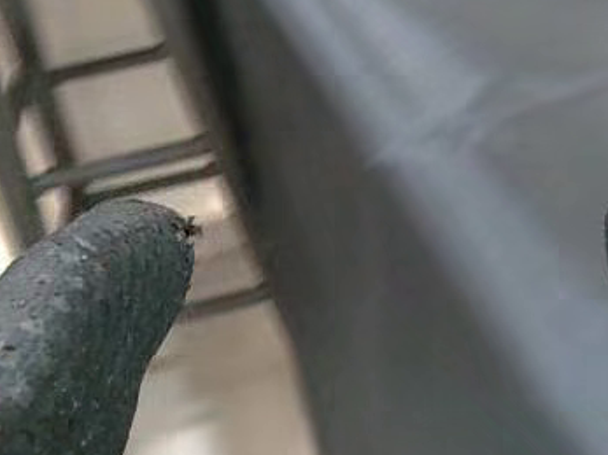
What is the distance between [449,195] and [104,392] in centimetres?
12.8

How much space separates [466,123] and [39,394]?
167mm

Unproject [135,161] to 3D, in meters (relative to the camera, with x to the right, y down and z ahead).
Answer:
(-0.160, -0.063, 0.687)

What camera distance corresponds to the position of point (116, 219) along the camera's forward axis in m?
0.09

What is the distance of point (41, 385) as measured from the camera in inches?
2.58

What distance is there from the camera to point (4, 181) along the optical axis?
657mm

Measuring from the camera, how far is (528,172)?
190 millimetres

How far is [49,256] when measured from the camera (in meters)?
0.08

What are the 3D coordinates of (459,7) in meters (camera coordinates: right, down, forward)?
(0.059, -0.083, 0.259)

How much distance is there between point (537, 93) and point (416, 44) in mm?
50

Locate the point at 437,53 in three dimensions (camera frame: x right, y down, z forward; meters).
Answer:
(0.046, -0.060, 0.238)

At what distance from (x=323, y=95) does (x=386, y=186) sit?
5.4 cm

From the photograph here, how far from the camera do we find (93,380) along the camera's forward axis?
0.245 feet

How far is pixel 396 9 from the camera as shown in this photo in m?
0.26

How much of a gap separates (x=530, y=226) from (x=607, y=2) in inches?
4.83

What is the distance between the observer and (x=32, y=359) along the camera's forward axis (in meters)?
0.07

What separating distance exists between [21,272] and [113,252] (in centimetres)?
1.0

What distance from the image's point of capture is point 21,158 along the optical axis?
65.8cm
